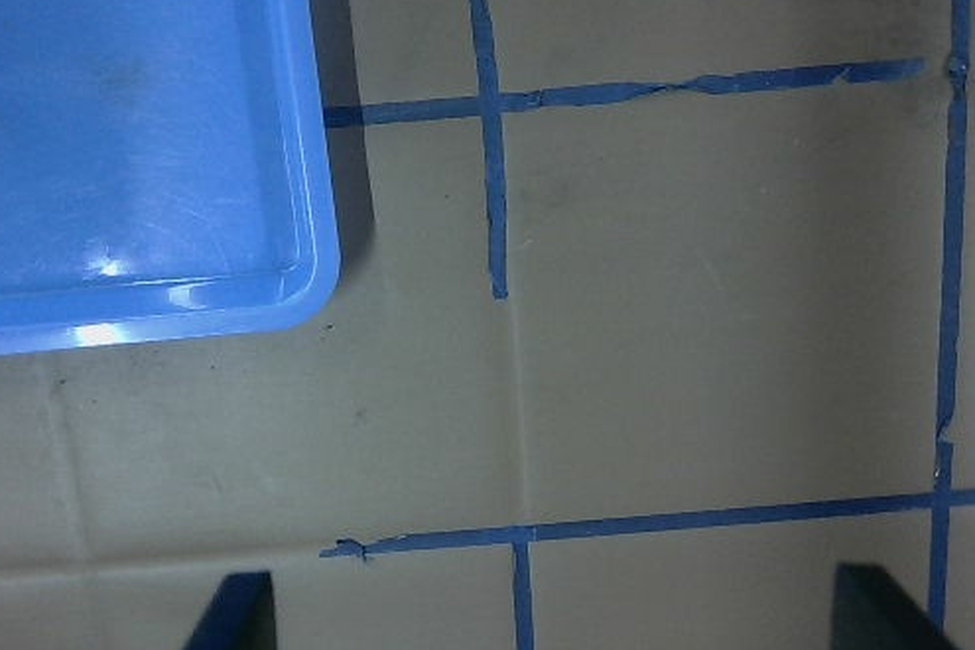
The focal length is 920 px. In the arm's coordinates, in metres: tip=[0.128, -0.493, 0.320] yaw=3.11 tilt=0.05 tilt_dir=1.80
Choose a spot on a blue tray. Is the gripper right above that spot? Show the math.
Blue tray: at (89, 158)
Going straight down, the gripper lands at: (497, 272)
Error right in the picture ~ -0.206 m
Error up in the picture ~ 0.066 m
Picture right, in the arm's axes = (cos(yaw), sin(yaw)) = (cos(3.11), sin(3.11)) = (-1.000, 0.032)
Picture up, in the arm's axes = (-sin(yaw), cos(yaw)) = (-0.032, -1.000)
Move = error right * picture right + error up * picture up = -0.206 * (-1.000, 0.032) + 0.066 * (-0.032, -1.000) = (0.204, -0.073) m
New position = tip + move = (0.128, -0.493) + (0.204, -0.073) = (0.332, -0.566) m
Distance to move = sqrt(0.204**2 + (-0.073)**2) = 0.217 m
Lined up (within 0.02 m)? 0.217 >= 0.02, so no
